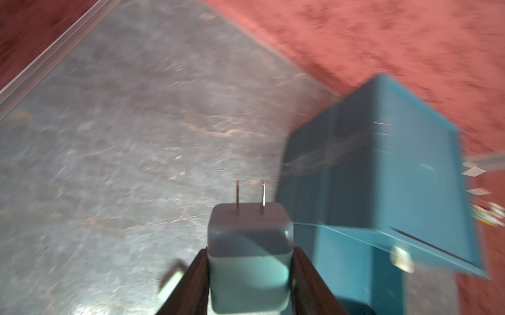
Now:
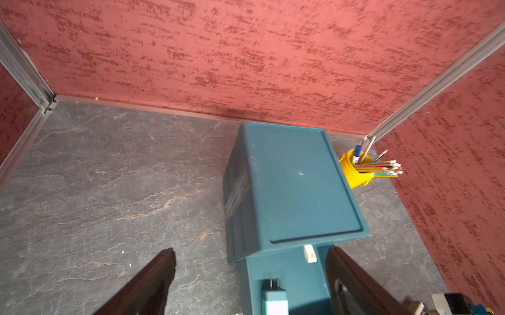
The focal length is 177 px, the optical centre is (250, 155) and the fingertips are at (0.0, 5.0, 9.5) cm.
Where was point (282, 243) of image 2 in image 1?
[399, 233]
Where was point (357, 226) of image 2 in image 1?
[469, 257]
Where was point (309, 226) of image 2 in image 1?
[421, 229]
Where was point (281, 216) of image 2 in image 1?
[397, 202]
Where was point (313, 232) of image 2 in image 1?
[425, 238]
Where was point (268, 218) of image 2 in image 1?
[388, 197]
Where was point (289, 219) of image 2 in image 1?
[405, 211]
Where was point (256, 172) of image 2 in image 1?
[388, 138]
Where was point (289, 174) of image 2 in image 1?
[416, 162]
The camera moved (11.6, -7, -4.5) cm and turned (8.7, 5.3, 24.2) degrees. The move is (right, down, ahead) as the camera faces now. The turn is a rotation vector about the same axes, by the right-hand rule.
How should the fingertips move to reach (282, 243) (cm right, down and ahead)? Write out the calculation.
Same point in image 1: (399, 233)
Lens distortion: small
Corrected for the turn = (399, 233) rotated by (-8.7, -5.3, -24.2) degrees = (403, 194)
Parallax in x = 403 - 282 = 121 px
Pixels from centre = 403 - 250 = 153 px
Depth = (focal length * move right - pixels from centre * move ahead) / parallax = (177 * 11.6 - 153 * (-4.5)) / 121 = (2053.2 - (-688.5)) / 121 = 2741.7 / 121 = 22.7 cm
Right of the camera ≈ 4.1 cm
Down from the camera ≈ 10.5 cm
Offset = (right, down, depth) - fingertips = (4.1, 10.5, 22.7) - (0.0, 5.0, 9.5) = (4.1, 5.5, 13.2) cm
Would closing now pinch that exact spot? no
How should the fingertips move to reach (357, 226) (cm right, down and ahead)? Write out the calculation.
Same point in image 1: (469, 257)
Lens distortion: small
Corrected for the turn = (469, 257) rotated by (-8.7, -5.3, -24.2) degrees = (468, 187)
Parallax in x = 468 - 357 = 111 px
Pixels from centre = 468 - 250 = 218 px
Depth = (focal length * move right - pixels from centre * move ahead) / parallax = (177 * 11.6 - 218 * (-4.5)) / 111 = (2053.2 - (-981)) / 111 = 3034.2 / 111 = 27.3 cm
Right of the camera ≈ 16.5 cm
Down from the camera ≈ 10.3 cm
Offset = (right, down, depth) - fingertips = (16.5, 10.3, 27.3) - (0.0, 5.0, 9.5) = (16.5, 5.3, 17.8) cm
Would closing now pinch that exact spot? no
